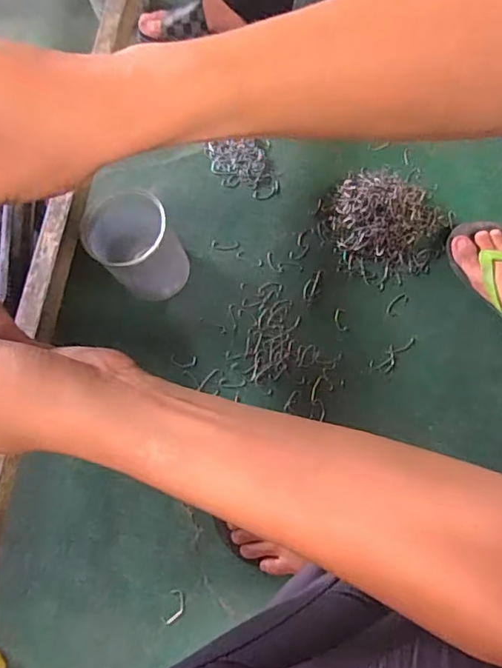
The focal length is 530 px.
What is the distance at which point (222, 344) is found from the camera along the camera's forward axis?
726 mm

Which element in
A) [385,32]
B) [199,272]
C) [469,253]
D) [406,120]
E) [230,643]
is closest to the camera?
[385,32]

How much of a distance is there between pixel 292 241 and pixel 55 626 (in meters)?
0.57

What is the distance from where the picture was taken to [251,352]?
2.351 feet

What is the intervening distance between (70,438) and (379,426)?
48.5 centimetres

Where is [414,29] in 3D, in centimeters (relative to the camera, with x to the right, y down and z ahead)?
(7.7, -14.2, 23.8)

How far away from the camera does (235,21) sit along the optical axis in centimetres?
79.5

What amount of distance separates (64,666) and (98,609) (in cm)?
6.4

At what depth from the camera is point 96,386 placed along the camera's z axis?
0.26m

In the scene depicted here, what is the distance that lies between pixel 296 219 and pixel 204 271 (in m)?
0.16

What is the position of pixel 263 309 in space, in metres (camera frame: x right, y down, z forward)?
(0.021, -0.036, 0.732)

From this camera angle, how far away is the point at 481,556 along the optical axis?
0.24 meters

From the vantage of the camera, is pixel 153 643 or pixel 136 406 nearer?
pixel 136 406

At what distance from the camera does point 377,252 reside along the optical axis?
0.73 m

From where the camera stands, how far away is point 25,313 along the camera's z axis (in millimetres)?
595

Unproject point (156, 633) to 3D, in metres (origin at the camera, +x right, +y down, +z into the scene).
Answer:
(-0.104, 0.344, 0.617)

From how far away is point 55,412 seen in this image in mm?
249

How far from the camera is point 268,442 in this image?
0.27m

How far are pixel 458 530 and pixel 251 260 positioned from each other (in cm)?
56.8

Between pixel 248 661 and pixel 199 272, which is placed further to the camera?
pixel 199 272

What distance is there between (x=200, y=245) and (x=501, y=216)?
17.13 inches

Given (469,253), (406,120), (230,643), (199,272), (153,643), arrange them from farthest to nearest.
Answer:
(199,272) > (469,253) > (153,643) > (230,643) > (406,120)

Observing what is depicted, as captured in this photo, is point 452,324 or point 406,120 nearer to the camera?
point 406,120
